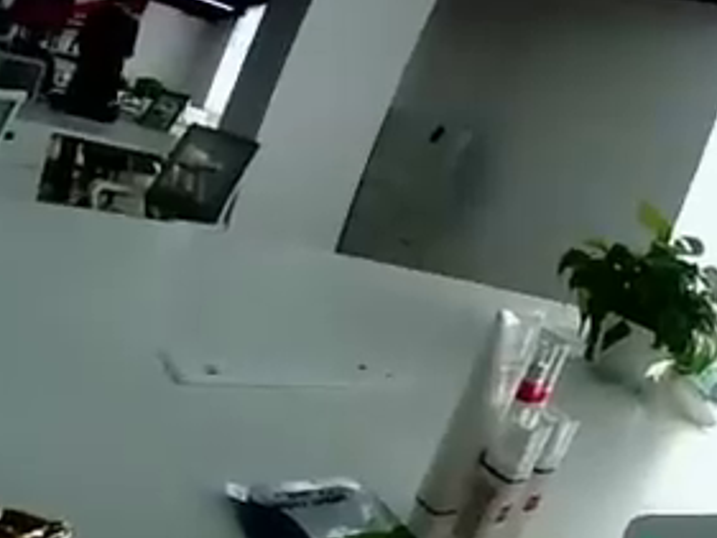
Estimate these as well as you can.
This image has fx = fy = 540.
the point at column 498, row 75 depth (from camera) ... 333 centimetres
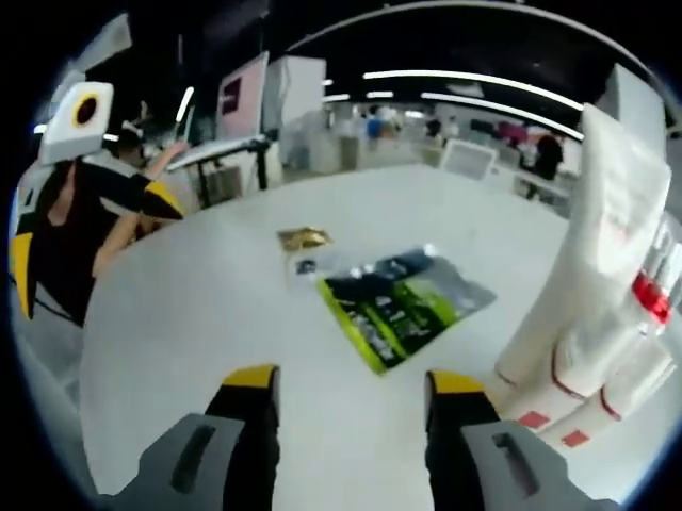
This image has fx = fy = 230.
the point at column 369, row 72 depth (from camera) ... 352 centimetres
